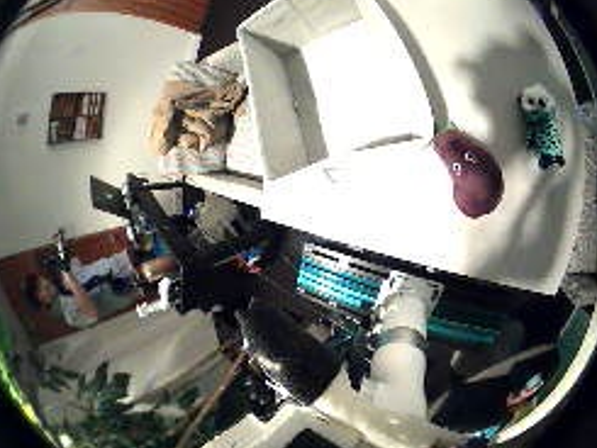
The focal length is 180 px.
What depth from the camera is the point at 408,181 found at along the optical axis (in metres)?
0.30

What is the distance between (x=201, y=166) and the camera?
899 mm

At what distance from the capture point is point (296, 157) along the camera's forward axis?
0.33 meters

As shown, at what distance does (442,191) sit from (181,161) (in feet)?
3.47

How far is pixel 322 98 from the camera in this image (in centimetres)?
33.0

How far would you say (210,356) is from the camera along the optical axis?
3.607 feet

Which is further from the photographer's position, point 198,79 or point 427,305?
point 198,79

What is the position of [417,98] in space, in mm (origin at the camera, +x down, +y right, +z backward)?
(-143, 142, -161)

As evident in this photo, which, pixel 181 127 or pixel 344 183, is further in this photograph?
pixel 181 127

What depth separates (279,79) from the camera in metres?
0.31

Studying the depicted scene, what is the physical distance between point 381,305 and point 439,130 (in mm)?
401

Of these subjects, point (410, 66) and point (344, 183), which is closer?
point (410, 66)

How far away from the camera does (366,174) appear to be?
1.117 feet

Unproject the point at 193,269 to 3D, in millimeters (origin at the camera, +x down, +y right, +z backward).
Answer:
(203, -451, -718)

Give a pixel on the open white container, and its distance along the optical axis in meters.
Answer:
(330, 79), 0.310 meters

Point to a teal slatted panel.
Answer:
(344,283)

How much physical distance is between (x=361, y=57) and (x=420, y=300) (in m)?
0.53

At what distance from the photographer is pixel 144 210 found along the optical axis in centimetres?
78.3

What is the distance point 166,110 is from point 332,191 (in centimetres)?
82.4
